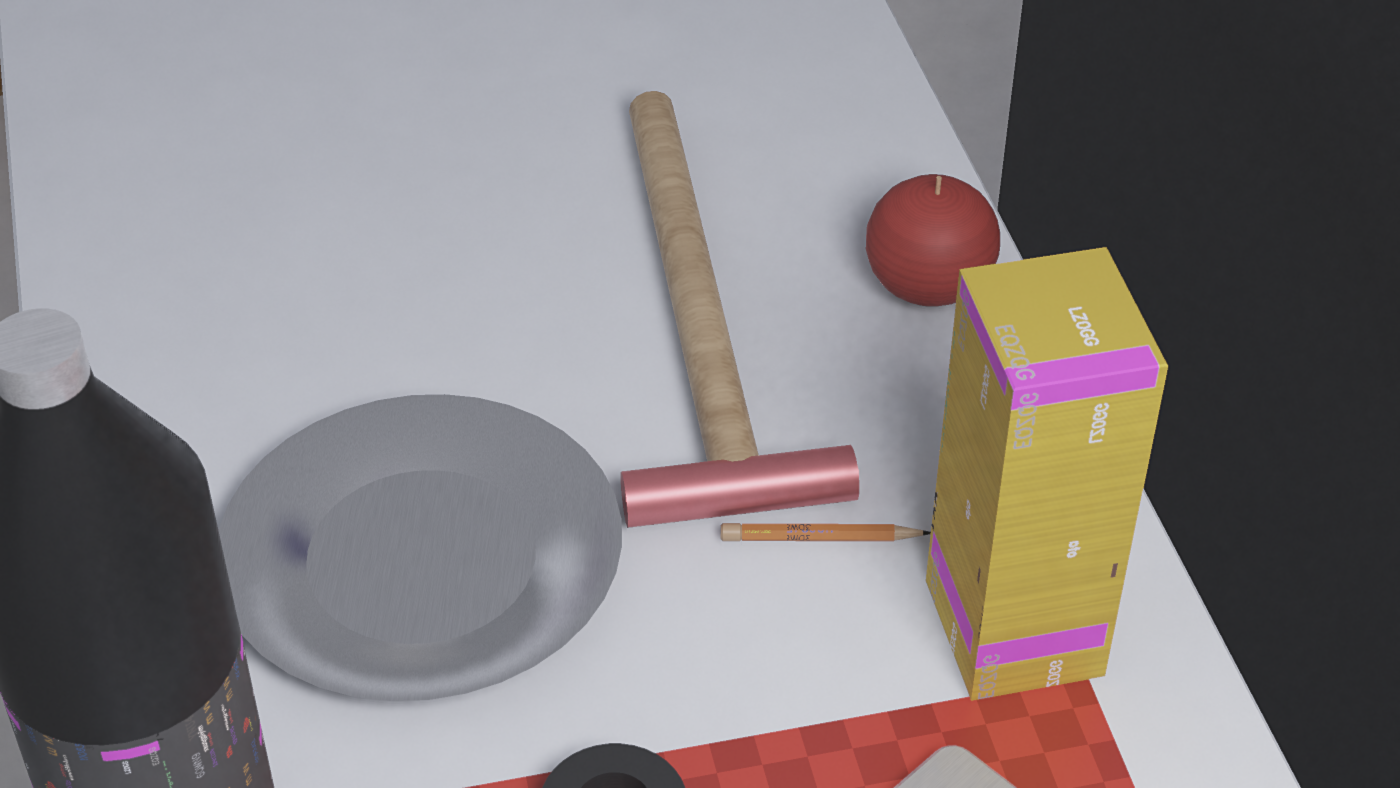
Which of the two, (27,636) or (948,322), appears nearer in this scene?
(27,636)

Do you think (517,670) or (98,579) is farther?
(517,670)

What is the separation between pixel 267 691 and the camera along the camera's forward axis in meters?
1.039

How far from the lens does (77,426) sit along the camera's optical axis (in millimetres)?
758

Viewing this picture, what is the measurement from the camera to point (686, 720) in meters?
1.028

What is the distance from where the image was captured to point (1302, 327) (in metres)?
1.365

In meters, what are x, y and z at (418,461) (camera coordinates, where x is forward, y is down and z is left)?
(1.129, 0.033, 0.136)

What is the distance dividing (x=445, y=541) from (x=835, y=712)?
0.203 metres

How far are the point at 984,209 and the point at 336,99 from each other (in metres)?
0.389

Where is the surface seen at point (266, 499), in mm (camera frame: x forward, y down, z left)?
(1102, 50, 204)

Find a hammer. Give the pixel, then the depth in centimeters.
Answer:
[712, 369], 114.6 centimeters

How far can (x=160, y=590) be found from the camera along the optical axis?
78.7 centimetres

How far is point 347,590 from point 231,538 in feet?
0.197

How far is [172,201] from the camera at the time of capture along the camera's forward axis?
127.2 centimetres

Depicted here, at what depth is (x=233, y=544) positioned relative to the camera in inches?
42.54

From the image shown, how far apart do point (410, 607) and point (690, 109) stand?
1.277ft

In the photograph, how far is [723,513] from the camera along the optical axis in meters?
1.101

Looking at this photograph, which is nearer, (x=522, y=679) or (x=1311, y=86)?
(x=522, y=679)

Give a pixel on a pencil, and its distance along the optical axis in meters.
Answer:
(817, 532), 1.095 meters
